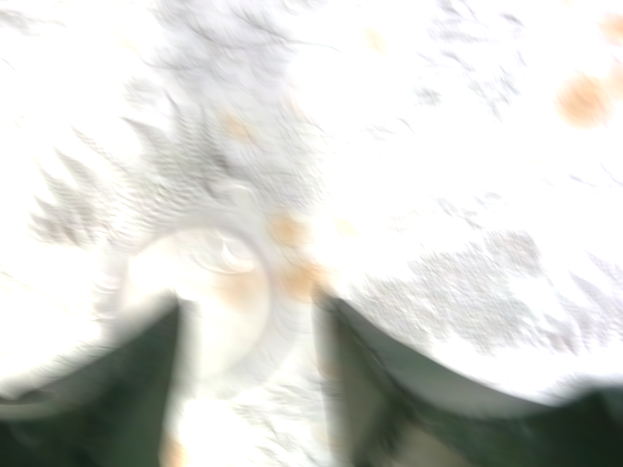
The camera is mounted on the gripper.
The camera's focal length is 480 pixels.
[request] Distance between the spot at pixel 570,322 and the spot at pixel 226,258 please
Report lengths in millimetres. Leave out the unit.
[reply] 270
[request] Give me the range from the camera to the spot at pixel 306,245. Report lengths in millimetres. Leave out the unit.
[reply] 349
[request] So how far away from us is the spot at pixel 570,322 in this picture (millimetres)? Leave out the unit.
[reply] 389
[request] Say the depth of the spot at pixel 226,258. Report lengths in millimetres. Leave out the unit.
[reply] 339
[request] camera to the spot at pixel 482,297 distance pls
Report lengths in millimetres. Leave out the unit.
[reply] 375
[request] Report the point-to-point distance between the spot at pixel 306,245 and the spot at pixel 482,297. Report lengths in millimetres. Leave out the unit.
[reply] 141
